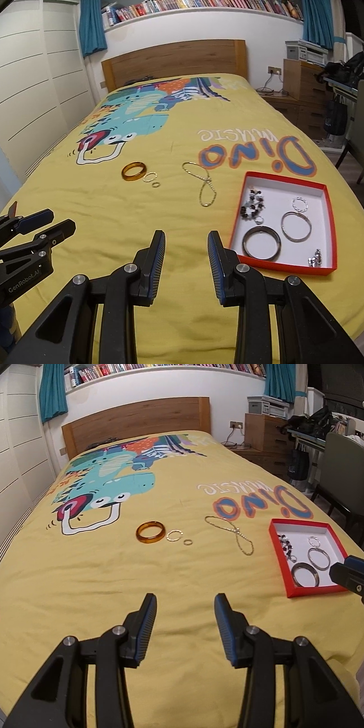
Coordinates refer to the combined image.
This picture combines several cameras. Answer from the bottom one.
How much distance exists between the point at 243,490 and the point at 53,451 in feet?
6.770

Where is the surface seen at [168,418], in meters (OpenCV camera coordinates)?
(-0.149, -1.305, 1.409)

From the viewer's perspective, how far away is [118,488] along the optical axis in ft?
2.213

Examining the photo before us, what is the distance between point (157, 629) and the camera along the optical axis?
0.857 ft

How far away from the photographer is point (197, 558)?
1.197ft

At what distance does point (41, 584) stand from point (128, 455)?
1.126m

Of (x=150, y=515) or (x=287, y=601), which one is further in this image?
(x=150, y=515)

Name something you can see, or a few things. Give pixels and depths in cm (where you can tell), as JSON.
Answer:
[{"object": "wooden headboard", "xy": [137, 428], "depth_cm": 142.0}, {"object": "amber bangle", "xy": [150, 531]}, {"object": "gold chain", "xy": [237, 533]}, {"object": "white floor", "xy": [301, 547], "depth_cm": 36.4}]

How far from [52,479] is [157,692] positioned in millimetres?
2142

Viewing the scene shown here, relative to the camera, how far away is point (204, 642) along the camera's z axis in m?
0.241

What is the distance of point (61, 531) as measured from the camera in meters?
0.504

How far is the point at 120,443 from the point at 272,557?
1.488 meters

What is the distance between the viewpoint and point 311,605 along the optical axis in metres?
0.250

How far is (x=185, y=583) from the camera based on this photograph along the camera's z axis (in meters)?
0.324

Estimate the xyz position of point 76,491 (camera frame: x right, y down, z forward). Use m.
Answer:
(-0.548, -0.287, 0.741)

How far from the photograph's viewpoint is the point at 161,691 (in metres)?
0.186

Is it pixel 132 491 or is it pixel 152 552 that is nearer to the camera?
pixel 152 552

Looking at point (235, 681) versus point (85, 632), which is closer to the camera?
point (235, 681)
